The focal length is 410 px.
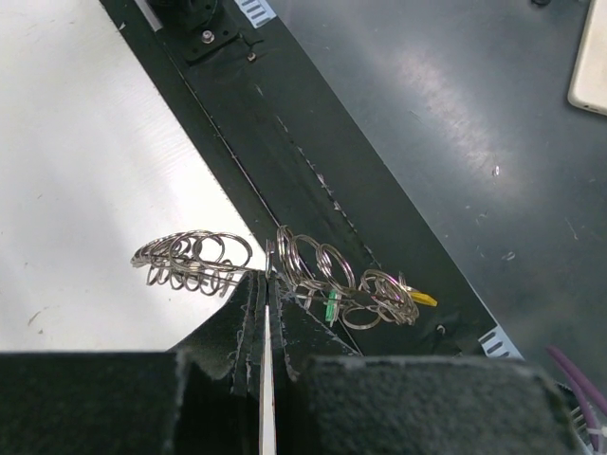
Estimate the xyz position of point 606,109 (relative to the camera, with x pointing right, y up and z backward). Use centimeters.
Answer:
(31.1, 12.2, -44.5)

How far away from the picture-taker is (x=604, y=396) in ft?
1.325

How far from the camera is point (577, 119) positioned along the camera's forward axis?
1.479 ft

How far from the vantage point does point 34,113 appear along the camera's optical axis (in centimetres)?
43.1

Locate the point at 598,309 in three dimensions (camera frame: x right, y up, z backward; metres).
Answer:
(0.286, -0.080, -0.417)

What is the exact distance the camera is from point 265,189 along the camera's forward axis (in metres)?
0.427

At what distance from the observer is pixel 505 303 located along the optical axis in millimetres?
415

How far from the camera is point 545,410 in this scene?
0.032 meters

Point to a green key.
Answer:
[332, 305]

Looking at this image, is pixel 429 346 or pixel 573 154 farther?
pixel 573 154

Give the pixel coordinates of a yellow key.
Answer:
[423, 300]

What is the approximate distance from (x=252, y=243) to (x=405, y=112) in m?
0.213

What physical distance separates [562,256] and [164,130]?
42.7 centimetres

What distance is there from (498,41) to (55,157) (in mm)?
498

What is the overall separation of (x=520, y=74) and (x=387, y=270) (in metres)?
0.259

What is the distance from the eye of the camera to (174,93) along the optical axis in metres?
0.441

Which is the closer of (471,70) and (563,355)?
(563,355)

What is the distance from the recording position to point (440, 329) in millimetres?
406
